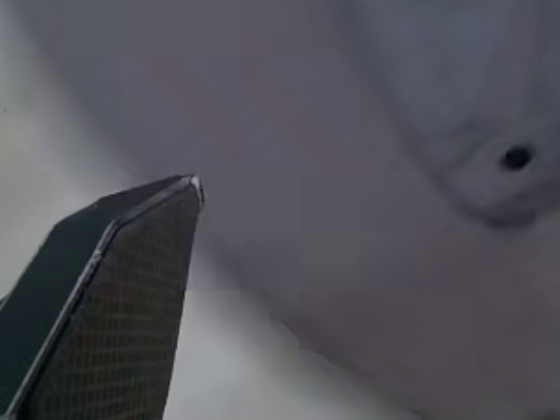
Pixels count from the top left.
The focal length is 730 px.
Looking at this photo, what's the depth of the surface at 63,278? A rough figure will do.
=> 3 inches
Let me know the depth of the surface at 174,302. A rough figure will do.
=> 4 inches
From this vantage point, how far off is the surface at 91,400? A rough figure will do.
=> 3 inches
Compute the depth of the surface at 132,237 in camera coordinates. A rough figure will do.
=> 3 inches
